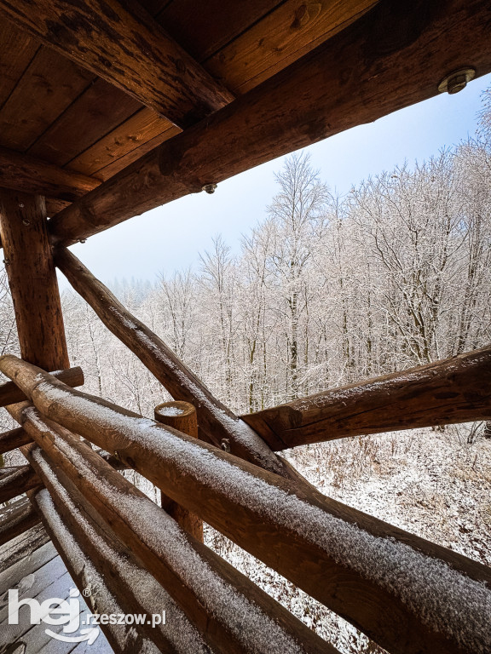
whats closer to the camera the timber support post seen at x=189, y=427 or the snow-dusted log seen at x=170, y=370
the timber support post
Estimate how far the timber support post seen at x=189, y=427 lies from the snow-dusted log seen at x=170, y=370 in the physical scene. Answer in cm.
37.8 cm
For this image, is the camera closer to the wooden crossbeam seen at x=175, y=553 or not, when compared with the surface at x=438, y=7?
no
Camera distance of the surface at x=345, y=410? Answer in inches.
41.6 in
